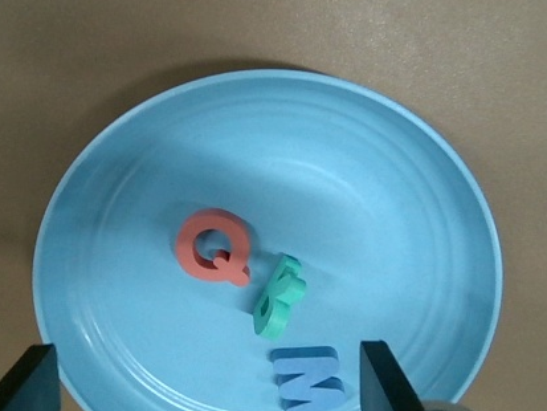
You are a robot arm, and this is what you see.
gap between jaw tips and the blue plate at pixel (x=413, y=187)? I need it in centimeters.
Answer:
11.0 cm
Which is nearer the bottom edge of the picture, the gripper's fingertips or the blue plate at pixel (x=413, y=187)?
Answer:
the gripper's fingertips
